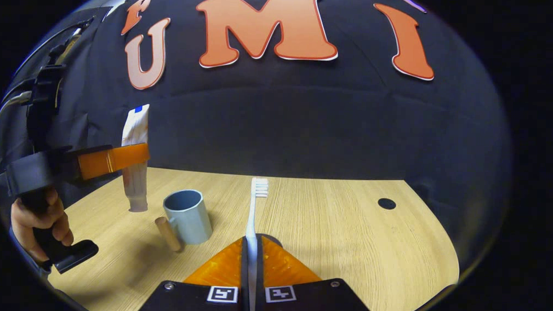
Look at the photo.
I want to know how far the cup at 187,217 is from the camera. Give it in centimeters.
25 centimeters, roughly.
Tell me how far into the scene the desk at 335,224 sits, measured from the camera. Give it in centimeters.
The desk at 335,224 sits about 34 centimeters away.
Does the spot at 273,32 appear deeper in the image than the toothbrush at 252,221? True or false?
True
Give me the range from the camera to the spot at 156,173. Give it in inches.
Around 23 inches.
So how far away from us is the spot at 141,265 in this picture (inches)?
Looks like 7 inches.
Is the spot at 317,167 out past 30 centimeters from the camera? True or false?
True
